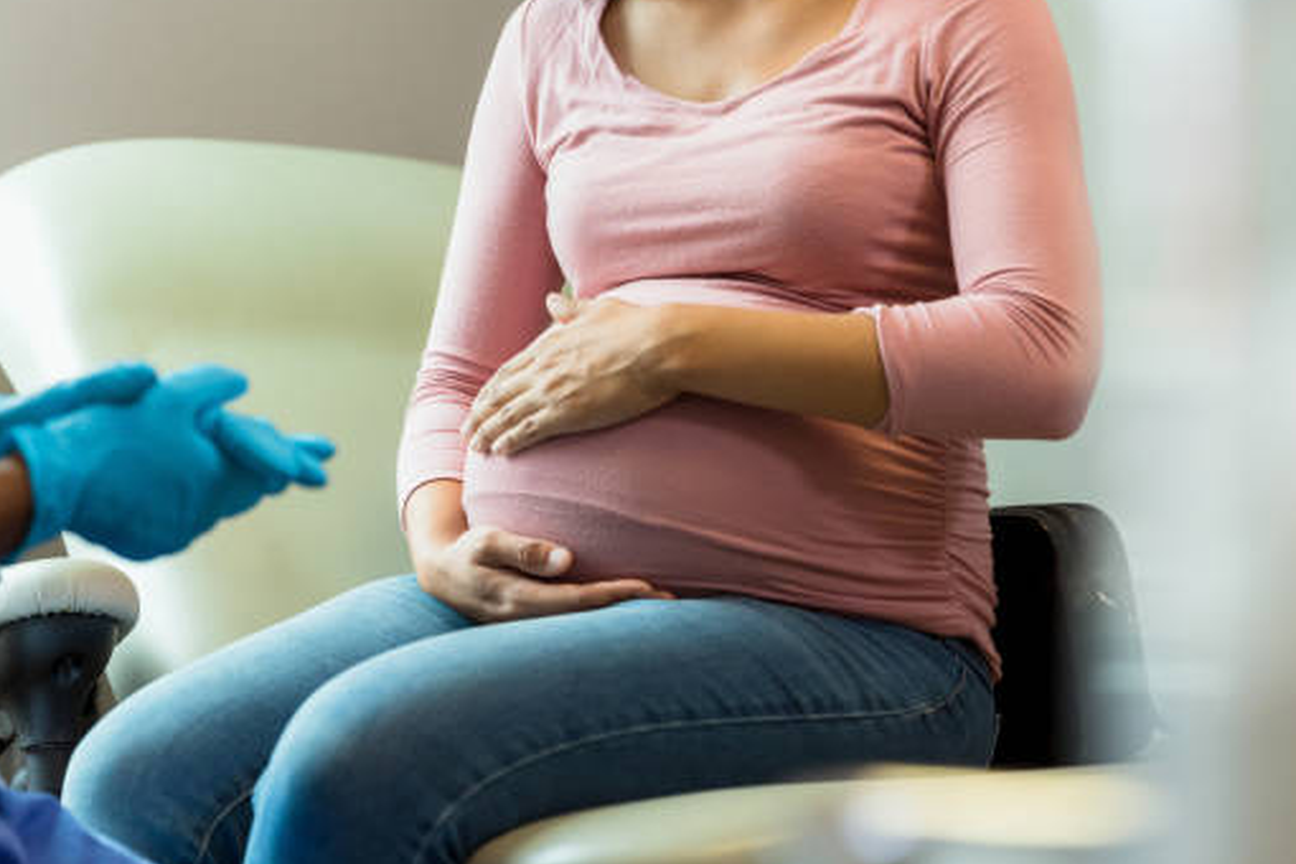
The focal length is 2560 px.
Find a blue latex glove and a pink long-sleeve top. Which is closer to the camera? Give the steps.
Blue latex glove: at (158, 466), depth ~ 141.0 cm
Pink long-sleeve top: at (786, 227), depth ~ 183.6 cm
Compare the depths: 141.0 < 183.6
Closer to the camera: blue latex glove
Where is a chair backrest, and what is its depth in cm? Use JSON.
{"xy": [237, 303], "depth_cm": 241.1}
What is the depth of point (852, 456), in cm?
180.6
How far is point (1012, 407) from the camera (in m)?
1.768
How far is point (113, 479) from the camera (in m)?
1.397
